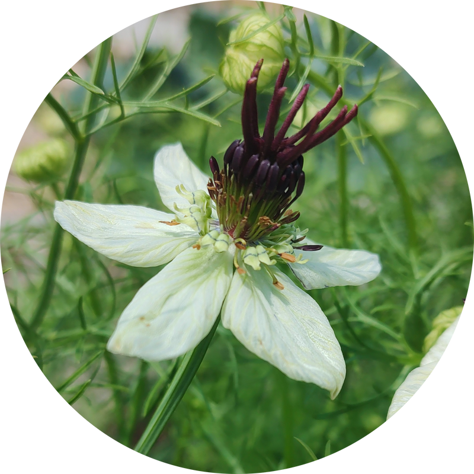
Looking at this photo, what's the depth of the nigella flower located at <230, 249>?
11.2 centimetres
need width of the flower center
1.3 centimetres
